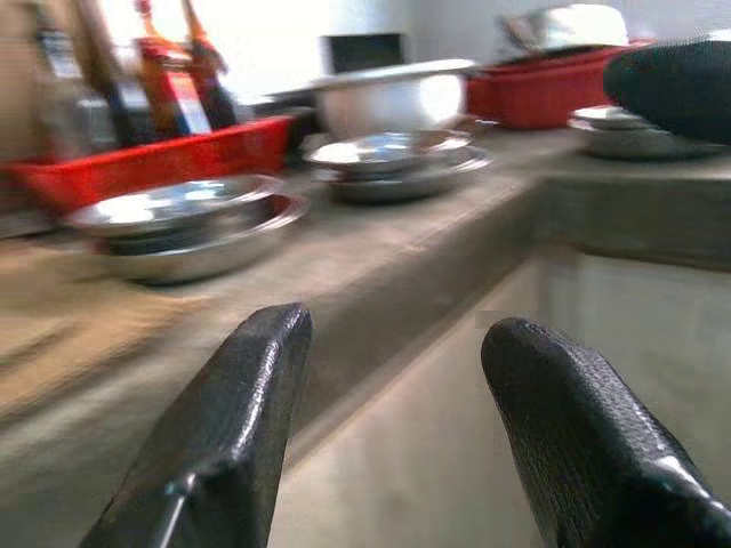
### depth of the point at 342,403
0.319 m

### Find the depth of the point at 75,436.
0.196 m

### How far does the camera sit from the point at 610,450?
0.059 m

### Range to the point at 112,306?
0.294 m

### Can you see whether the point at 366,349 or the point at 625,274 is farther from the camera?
The point at 625,274

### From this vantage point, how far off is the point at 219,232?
0.340 m

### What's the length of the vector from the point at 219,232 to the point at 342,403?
0.152 m

